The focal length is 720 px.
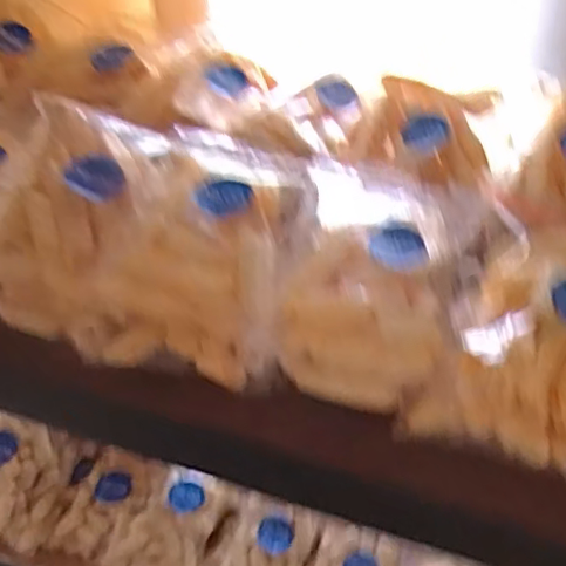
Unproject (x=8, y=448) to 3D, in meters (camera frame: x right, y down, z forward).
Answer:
(-0.221, 0.135, 0.616)

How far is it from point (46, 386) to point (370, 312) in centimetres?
19.1

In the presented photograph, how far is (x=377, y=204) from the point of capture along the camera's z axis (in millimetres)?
400

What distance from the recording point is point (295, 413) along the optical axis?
0.361 metres

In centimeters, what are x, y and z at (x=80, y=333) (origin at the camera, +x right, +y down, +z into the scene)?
(-10.8, 2.7, 40.2)

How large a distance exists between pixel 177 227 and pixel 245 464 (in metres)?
0.132

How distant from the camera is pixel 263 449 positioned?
1.222 ft

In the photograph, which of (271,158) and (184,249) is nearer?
(184,249)

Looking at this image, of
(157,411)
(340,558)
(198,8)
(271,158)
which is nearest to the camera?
(157,411)

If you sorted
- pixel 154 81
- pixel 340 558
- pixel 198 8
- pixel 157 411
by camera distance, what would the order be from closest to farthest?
1. pixel 157 411
2. pixel 154 81
3. pixel 340 558
4. pixel 198 8

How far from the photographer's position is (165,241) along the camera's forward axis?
1.176 ft

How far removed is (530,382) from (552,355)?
0.054 ft

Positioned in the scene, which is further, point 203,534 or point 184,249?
point 203,534

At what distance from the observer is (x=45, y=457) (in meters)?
0.623

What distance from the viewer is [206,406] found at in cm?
37.0

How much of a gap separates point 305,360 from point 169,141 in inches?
6.74

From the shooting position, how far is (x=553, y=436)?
0.320 meters

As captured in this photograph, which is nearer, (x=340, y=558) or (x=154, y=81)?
(x=154, y=81)

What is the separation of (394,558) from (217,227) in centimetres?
33.7

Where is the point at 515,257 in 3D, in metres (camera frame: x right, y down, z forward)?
(0.117, -0.013, 0.351)

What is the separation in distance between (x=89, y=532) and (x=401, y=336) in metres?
0.400

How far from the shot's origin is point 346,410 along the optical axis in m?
0.354

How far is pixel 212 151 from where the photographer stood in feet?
1.461
